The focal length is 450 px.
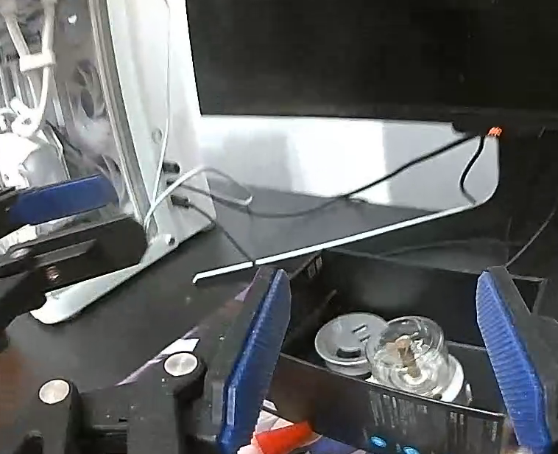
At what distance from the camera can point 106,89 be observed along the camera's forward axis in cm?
47.3

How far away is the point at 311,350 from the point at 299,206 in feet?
1.00

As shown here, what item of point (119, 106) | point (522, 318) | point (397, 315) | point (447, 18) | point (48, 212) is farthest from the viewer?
point (119, 106)

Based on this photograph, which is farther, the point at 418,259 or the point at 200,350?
the point at 418,259

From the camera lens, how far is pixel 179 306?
1.501 ft

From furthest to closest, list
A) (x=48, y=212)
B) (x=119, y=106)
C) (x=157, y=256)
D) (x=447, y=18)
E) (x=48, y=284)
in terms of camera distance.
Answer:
1. (x=157, y=256)
2. (x=119, y=106)
3. (x=447, y=18)
4. (x=48, y=212)
5. (x=48, y=284)

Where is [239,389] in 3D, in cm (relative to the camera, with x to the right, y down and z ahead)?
(-0.8, 3.1, 8.2)

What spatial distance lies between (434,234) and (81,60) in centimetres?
46.3

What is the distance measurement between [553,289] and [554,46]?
0.23 metres

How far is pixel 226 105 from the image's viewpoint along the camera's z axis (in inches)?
16.93

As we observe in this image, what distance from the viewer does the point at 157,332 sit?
42.2 centimetres

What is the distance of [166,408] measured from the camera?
0.241ft

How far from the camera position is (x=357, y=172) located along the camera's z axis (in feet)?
2.57

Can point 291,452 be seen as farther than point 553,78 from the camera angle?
Yes

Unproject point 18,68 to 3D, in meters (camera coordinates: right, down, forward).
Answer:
(-0.394, -0.206, 0.550)

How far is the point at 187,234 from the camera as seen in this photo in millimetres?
583

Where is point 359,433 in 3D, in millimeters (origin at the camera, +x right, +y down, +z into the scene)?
(42, 126, 252)

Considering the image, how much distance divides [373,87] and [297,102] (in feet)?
0.25

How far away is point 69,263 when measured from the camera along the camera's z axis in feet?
0.46

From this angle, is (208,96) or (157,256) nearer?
(208,96)

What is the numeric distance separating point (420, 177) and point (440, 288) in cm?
43.0

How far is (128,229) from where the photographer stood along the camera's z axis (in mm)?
158

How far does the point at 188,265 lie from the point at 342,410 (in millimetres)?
322
